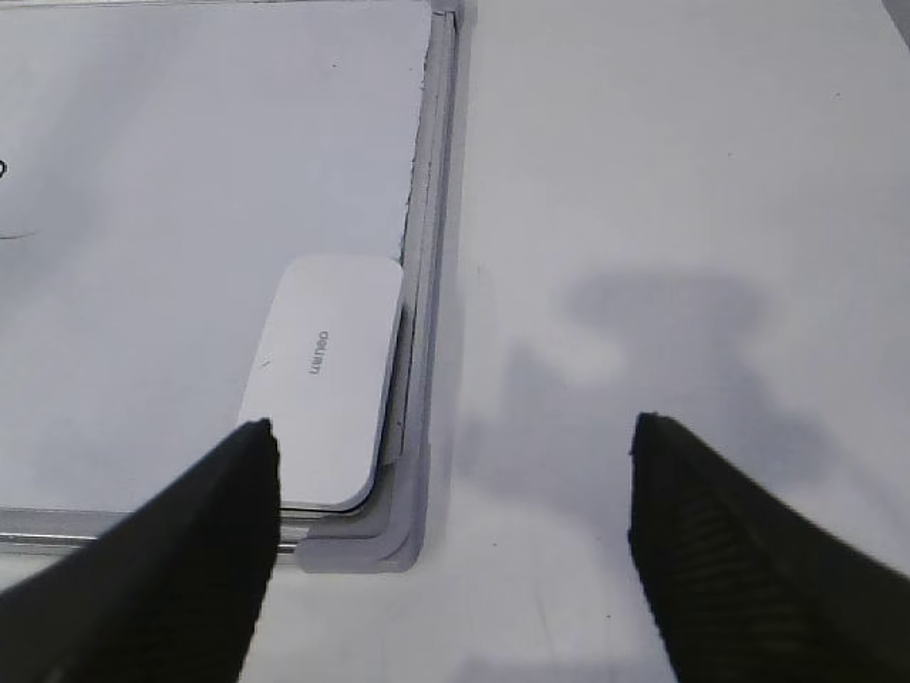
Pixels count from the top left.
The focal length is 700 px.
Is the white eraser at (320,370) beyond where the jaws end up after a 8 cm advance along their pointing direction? Yes
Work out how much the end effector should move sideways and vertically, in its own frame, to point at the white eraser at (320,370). Left 2.2 in and down 3.2 in
